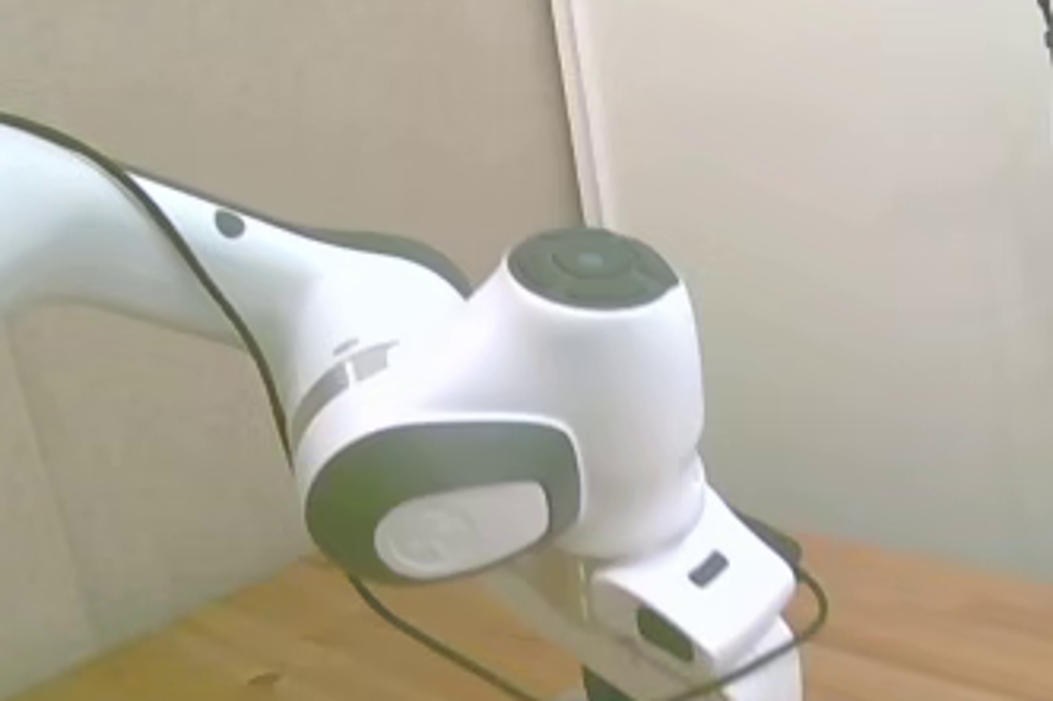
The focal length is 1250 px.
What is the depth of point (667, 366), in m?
0.517
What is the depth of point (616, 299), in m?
0.495
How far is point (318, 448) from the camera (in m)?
0.497
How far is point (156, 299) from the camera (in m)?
0.530
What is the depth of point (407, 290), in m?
0.560
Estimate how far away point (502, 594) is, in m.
0.686
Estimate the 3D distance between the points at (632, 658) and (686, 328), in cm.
19.7
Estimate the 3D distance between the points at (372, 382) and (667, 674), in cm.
21.8
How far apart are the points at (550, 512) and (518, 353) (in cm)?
6.9
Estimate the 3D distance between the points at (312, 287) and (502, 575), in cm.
20.3
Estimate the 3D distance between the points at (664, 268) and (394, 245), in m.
0.147
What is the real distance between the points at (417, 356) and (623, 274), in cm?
9.0
